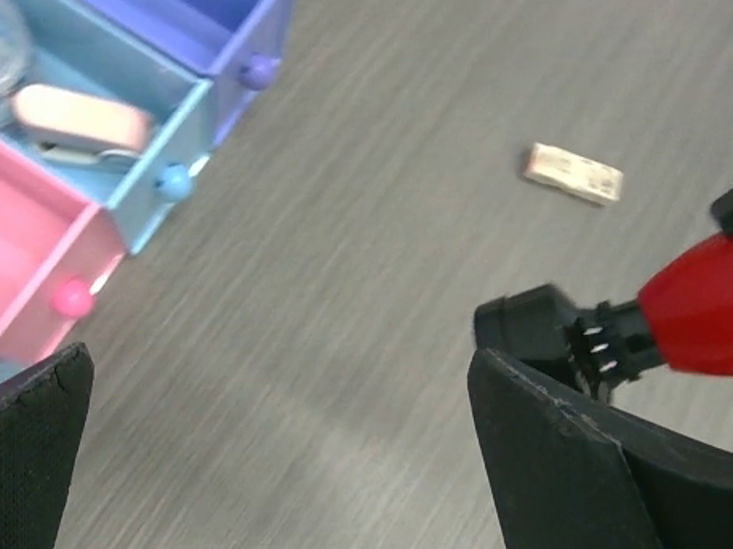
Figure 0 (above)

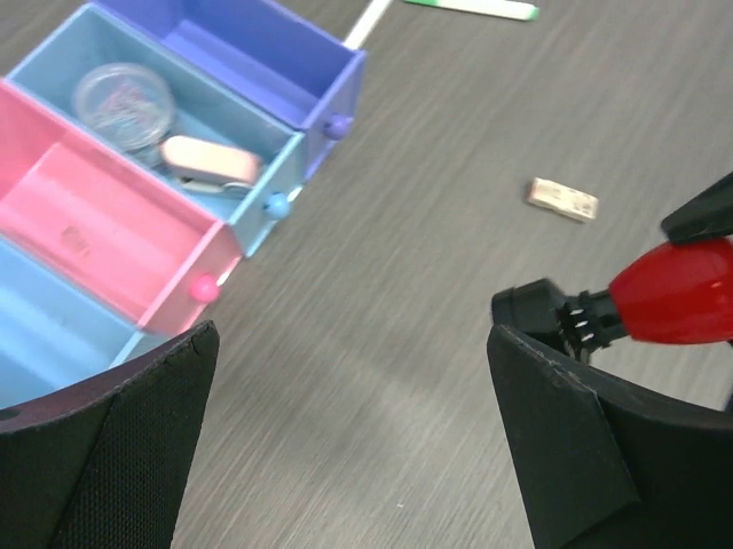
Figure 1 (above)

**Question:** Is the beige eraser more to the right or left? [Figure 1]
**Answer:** Left

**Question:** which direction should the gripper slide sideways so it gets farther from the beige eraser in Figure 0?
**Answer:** Right

